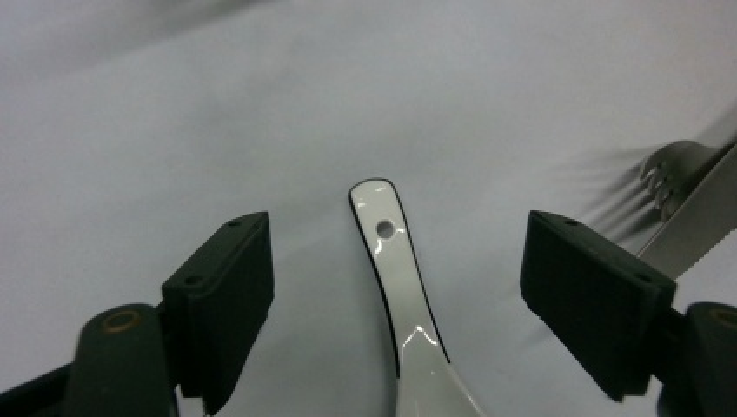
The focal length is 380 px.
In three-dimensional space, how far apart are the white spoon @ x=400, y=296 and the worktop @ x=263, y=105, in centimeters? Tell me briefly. Taking depth into account, the white spoon @ x=400, y=296 and the worktop @ x=263, y=105 are 8.6cm apart.
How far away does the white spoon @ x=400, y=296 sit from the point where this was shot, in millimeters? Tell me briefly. From where the picture was taken, the white spoon @ x=400, y=296 is about 136mm away.
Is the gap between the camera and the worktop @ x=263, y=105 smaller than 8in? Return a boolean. true
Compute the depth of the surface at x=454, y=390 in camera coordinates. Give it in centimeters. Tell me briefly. The surface at x=454, y=390 has a depth from the camera of 13.4cm.
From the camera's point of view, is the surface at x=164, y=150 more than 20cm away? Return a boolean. false
